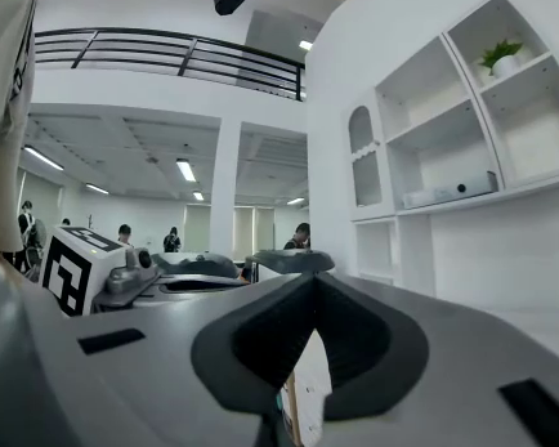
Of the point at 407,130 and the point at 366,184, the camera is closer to the point at 407,130.
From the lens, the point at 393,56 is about 32.6 inches away.
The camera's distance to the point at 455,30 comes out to 11.2 inches.
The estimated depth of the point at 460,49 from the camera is 13.1 inches.
